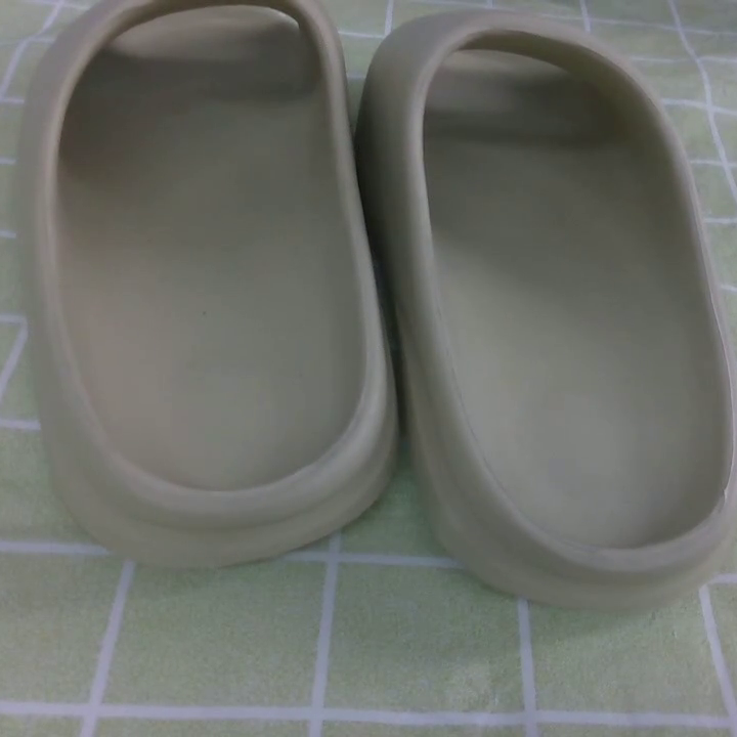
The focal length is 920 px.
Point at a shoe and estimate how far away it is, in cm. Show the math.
Position in the image: (209, 356)
Endpoints: (27, 303), (368, 250)
Span in the image = √((368 − 27)² + (303 − 250)²) = 345 px
Actual span ≈ 8.6 cm
Distance from the camera = focal length × actual span / span in the image = 920 × 8.6 / 345 = 22.9 cm
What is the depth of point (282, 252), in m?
0.278
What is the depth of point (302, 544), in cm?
22.3
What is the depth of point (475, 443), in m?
0.217
